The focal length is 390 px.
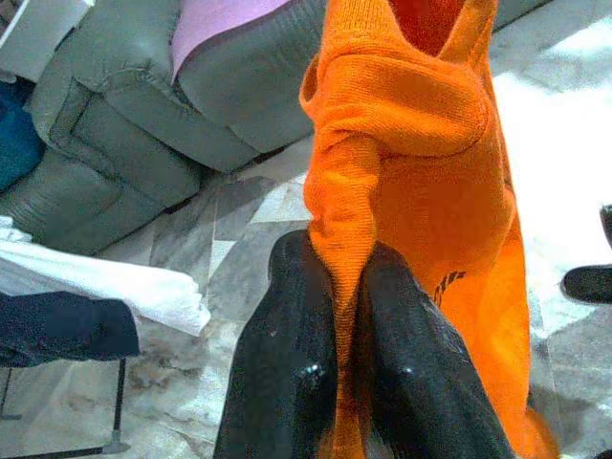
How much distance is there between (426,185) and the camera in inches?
4.26

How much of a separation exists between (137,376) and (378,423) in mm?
1226

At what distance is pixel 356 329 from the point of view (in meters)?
0.077

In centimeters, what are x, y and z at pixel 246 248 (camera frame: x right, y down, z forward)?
(-17.8, 5.5, 111.0)

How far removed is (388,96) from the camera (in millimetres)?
81

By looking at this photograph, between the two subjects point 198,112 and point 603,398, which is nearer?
point 603,398

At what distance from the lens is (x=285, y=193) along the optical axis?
44.52 inches

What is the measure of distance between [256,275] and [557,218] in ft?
2.342

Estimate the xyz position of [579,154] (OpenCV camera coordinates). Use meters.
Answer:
(0.570, -0.156, 0.796)

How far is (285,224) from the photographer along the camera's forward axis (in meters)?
1.077

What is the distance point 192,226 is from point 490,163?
4.077ft

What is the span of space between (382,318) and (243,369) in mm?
24

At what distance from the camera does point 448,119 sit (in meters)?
0.089

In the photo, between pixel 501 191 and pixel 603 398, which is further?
pixel 603 398

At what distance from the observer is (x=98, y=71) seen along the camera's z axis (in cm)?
89.2

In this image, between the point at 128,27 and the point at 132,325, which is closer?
the point at 132,325

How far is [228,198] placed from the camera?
1.242 m

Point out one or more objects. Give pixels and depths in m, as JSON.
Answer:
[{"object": "orange fabric", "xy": [421, 171], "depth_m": 0.104}]
